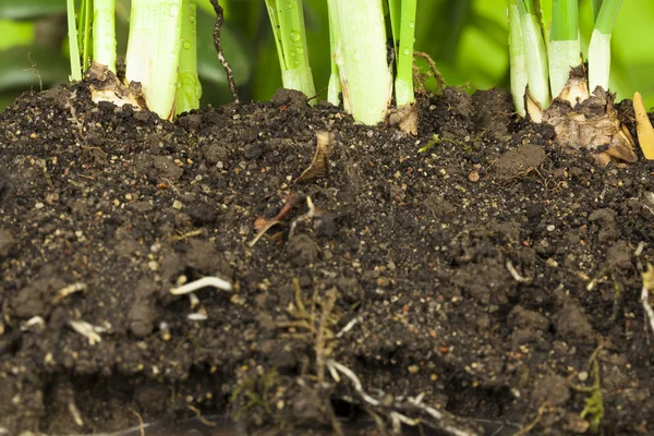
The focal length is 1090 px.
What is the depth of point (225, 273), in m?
0.327
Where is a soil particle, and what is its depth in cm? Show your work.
Location: (519, 161)
Edge pixels: (495, 171), (544, 150)
Size in pixels = sqrt((544 - 495)^2 + (171 - 150)^2) = 53 px
Physical size: about 1.9 cm
Distance from the camera = focal length * physical size / size in pixels = 1090 * 1.9 / 53 = 39.1 cm
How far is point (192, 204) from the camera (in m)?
0.350
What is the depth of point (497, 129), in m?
0.407
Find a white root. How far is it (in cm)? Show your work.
Location: (202, 285)
Edge pixels: (170, 290), (229, 282)
Size in pixels = sqrt((229 - 170)^2 + (290 - 282)^2) = 60 px
Physical size: about 1.7 cm
Distance from the camera = focal length * physical size / size in pixels = 1090 * 1.7 / 60 = 30.9 cm
